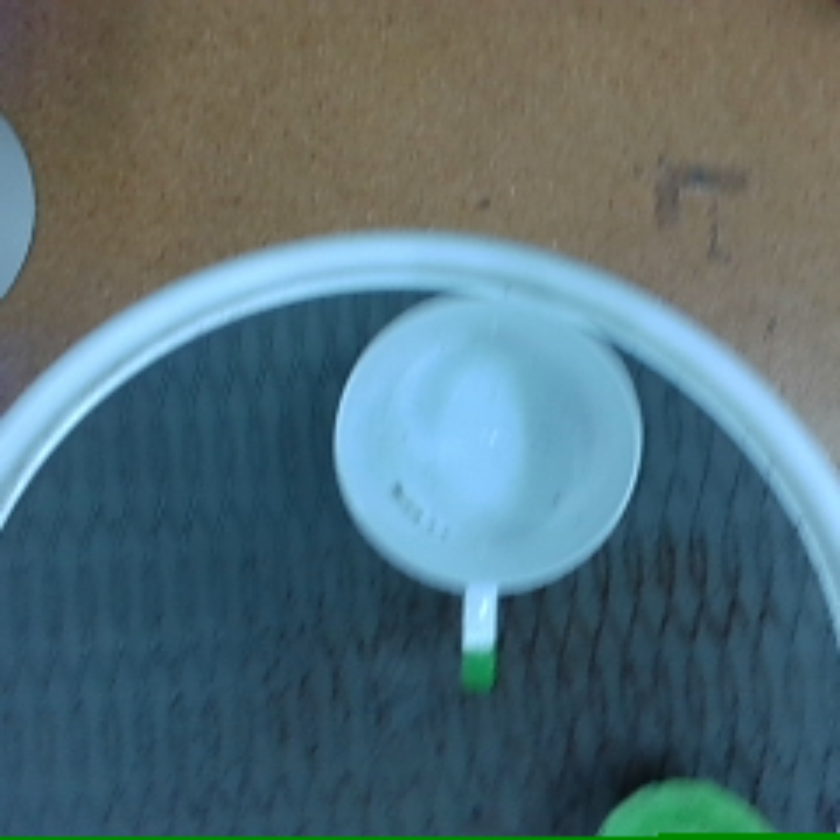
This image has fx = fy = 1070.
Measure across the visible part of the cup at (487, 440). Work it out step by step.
Actual size ≈ 7.3 cm
Edges: (373, 545), (598, 340)
Size in pixels = √((598 − 373)² + (545 − 340)²) = 304 px
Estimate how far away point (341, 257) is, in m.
0.33
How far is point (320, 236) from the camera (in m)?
0.52
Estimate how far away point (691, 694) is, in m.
0.33
